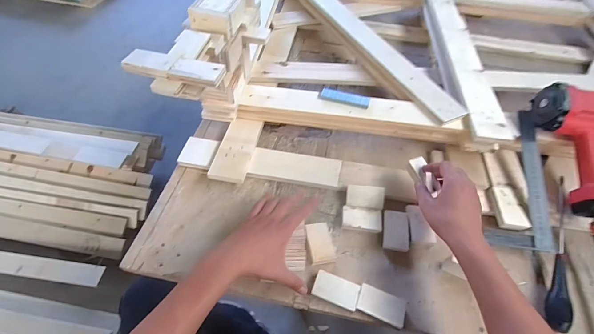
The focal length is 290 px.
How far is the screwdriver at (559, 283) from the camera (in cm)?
51.0
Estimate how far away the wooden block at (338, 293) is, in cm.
45.7
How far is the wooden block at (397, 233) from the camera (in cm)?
52.3
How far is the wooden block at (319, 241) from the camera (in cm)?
50.5
